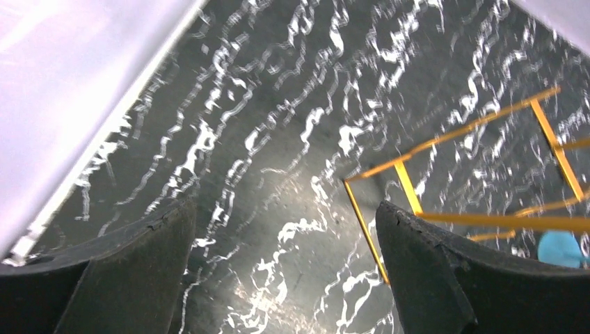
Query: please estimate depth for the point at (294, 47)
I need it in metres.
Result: 0.411 m
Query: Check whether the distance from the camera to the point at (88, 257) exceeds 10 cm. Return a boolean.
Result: False
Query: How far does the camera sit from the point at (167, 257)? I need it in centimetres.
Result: 11.6 cm
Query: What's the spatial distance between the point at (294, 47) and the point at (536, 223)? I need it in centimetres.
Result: 33.2 cm
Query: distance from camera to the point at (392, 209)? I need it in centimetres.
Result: 12.7 cm
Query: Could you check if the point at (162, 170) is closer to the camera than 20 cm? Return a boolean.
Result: False
